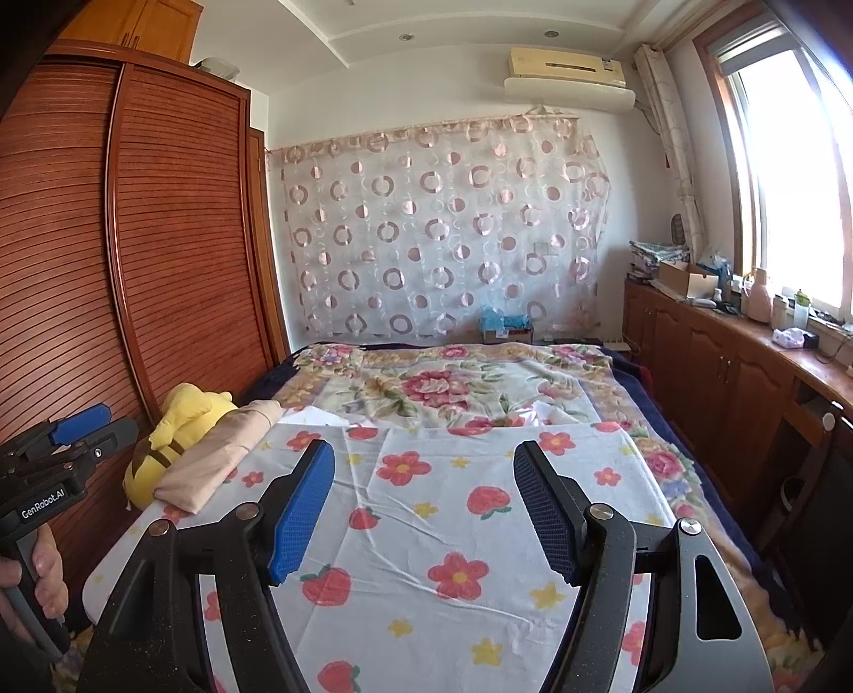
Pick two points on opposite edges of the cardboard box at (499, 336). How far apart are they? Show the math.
Physical size: about 31.1 cm
Edges: (482, 337), (532, 336)
Size in the image = sqrt((532 - 482)^2 + (337 - 336)^2) = 50 px
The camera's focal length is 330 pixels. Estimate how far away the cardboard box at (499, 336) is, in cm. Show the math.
Distance = focal length * physical size / size in the image = 330 * 31.1 / 50 = 205.3 cm
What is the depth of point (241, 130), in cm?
101.5
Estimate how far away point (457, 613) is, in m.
0.262
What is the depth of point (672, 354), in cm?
137.4
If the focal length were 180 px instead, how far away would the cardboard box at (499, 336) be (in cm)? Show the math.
Distance = focal length * physical size / size in the image = 180 * 31.1 / 50 = 112.0 cm
